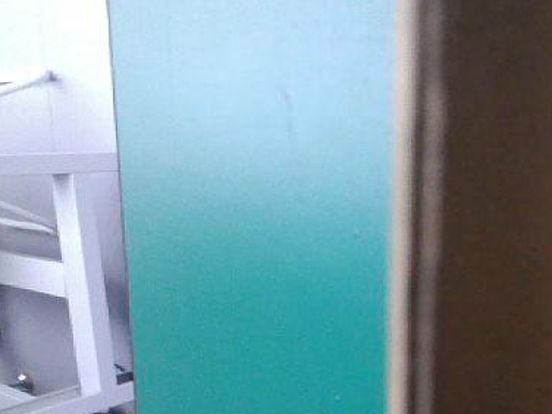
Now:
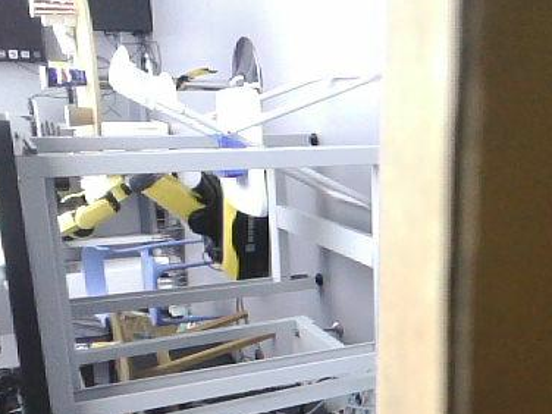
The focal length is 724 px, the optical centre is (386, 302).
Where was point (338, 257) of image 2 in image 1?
[17, 295]
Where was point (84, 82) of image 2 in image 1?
out of view
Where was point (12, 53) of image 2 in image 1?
out of view
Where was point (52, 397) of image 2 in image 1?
out of view
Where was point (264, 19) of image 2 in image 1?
out of view
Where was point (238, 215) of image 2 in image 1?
out of view
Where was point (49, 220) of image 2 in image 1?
out of view
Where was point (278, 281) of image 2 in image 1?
out of view
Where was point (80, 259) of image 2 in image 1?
out of view
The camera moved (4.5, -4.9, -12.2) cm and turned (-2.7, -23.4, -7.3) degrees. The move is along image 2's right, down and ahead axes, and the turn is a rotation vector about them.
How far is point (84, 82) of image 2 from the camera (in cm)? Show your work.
Same point in image 1: out of view, so can't triangulate
Depth: about 359.2 cm
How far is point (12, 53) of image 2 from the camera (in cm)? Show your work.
Same point in image 1: out of view, so can't triangulate
Depth: about 414.1 cm
